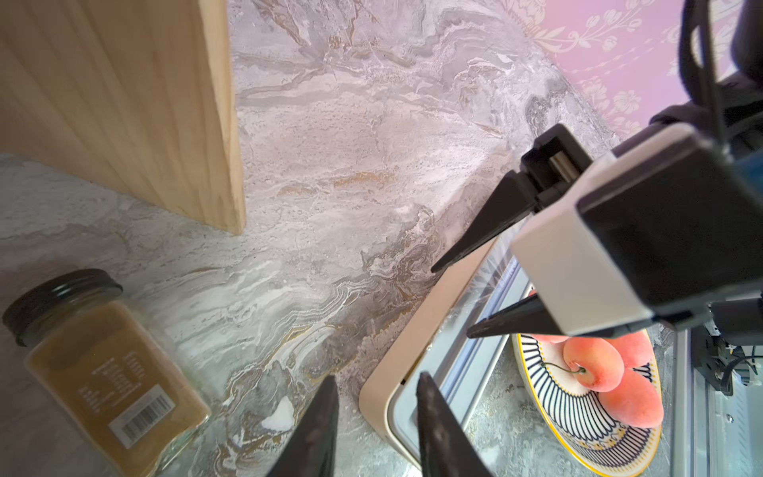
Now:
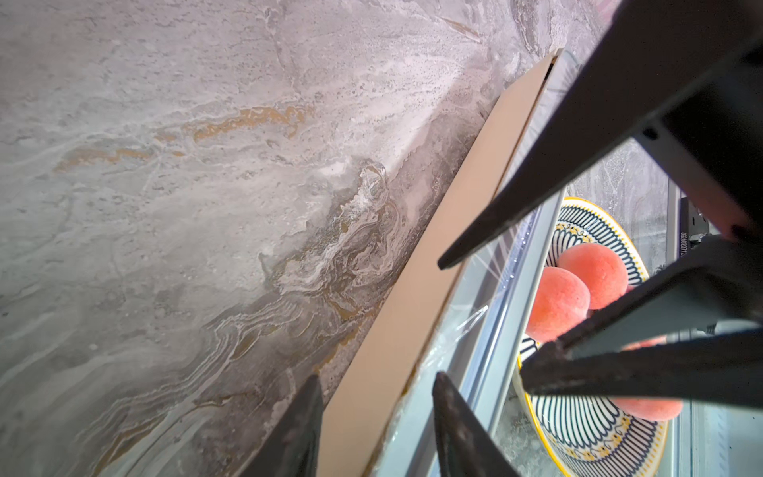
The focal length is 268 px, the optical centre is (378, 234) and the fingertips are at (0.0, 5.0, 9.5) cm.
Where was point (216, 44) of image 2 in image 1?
[347, 139]
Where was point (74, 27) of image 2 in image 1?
[289, 130]
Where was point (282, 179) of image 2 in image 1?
[374, 212]
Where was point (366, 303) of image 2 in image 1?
[418, 292]
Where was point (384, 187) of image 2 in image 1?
[432, 224]
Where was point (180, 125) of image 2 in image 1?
[328, 178]
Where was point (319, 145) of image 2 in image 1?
[395, 195]
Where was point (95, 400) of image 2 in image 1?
[284, 308]
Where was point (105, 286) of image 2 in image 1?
[291, 253]
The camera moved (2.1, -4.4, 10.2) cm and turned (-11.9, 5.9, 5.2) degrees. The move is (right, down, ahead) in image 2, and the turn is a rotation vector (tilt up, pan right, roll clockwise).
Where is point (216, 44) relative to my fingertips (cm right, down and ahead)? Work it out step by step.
Same point in image 1: (347, 139)
Lens distortion: small
Corrected for the turn = (347, 139) rotated by (11.9, -5.9, -5.2) degrees = (301, 73)
Shift in x = 301 - 216 = 85 px
Pixels from centre = 301 - 378 = -77 px
Depth = (focal length * move right - pixels from centre * move ahead) / shift = (268 * 2.1 - (-77) * 10.2) / 85 = (562.8 - (-785.4)) / 85 = 1348.2 / 85 = 15.9 cm
Right of the camera ≈ -9.6 cm
Down from the camera ≈ -10.6 cm
Offset = (right, down, depth) - fingertips = (-9.6, -10.6, 15.9) - (0.0, 5.0, 9.5) = (-9.6, -15.6, 6.4) cm
Between the fingers? no
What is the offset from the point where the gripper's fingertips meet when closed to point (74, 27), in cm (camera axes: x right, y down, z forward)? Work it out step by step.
Same point in image 1: (289, 130)
Lens distortion: small
Corrected for the turn = (289, 130) rotated by (11.9, -5.9, -5.2) degrees = (231, 64)
Shift in x = 231 - 74 = 157 px
Pixels from centre = 231 - 378 = -147 px
Depth = (focal length * move right - pixels from centre * move ahead) / shift = (268 * 2.1 - (-147) * 10.2) / 157 = (562.8 - (-1499.4)) / 157 = 2062.2 / 157 = 13.1 cm
Right of the camera ≈ -15.0 cm
Down from the camera ≈ -9.5 cm
Offset = (right, down, depth) - fingertips = (-15.0, -9.5, 13.1) - (0.0, 5.0, 9.5) = (-15.0, -14.5, 3.6) cm
Between the fingers? no
